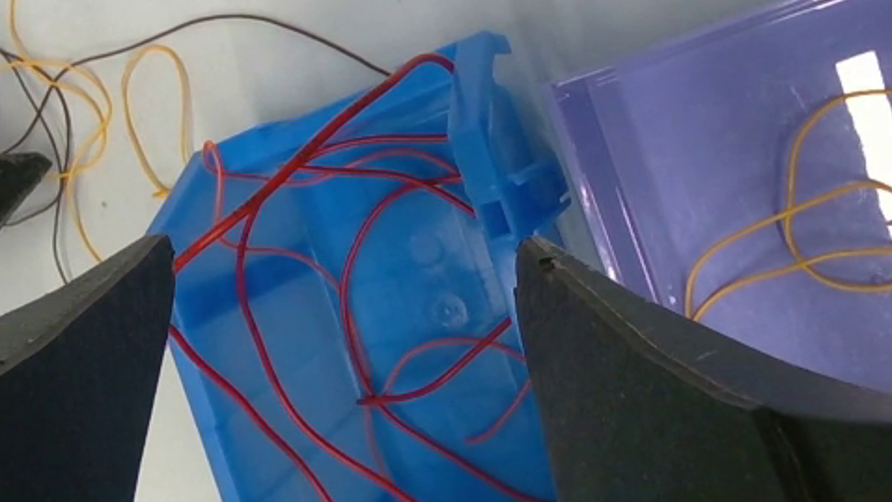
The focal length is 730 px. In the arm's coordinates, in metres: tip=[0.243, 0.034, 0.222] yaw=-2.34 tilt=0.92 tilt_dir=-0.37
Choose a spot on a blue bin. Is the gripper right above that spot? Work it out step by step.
Blue bin: at (433, 278)
Where the gripper would land: (479, 199)
Gap right in the picture ≈ -0.056 m
Gap up in the picture ≈ -0.053 m
Picture right, in the arm's axes = (cos(yaw), sin(yaw)) = (cos(-2.34), sin(-2.34)) = (-0.696, -0.718)
Picture up, in the arm's axes = (-sin(yaw), cos(yaw)) = (0.718, -0.696)
Move = gap right × picture right + gap up × picture up = -0.056 × (-0.696, -0.718) + (-0.053) × (0.718, -0.696) = (0.001, 0.077) m
New position = tip + move = (0.243, 0.034) + (0.001, 0.077) = (0.244, 0.111) m
Distance to move = √(0.001² + 0.077²) = 0.077 m
Lined up (within 0.02 m)? 0.077 ≥ 0.02, so no
